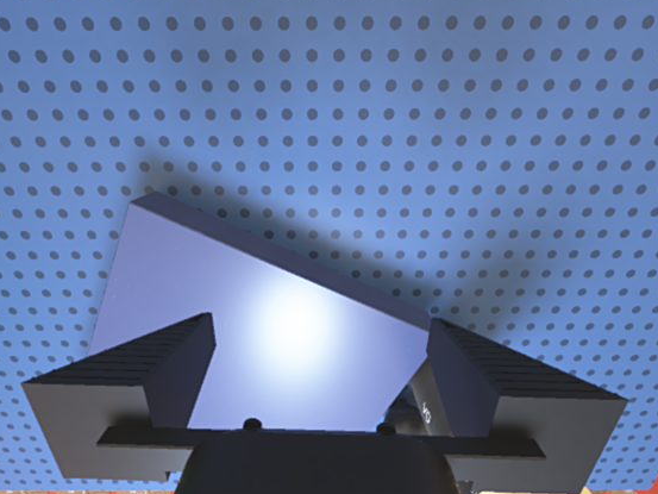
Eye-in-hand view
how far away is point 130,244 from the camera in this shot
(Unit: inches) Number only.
7.4
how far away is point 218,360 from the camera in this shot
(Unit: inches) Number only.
8.8
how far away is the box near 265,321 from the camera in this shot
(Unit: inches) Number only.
8.4
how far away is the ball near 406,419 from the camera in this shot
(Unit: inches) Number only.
10.4
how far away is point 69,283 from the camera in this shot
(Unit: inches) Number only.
9.2
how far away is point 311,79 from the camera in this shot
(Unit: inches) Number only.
7.4
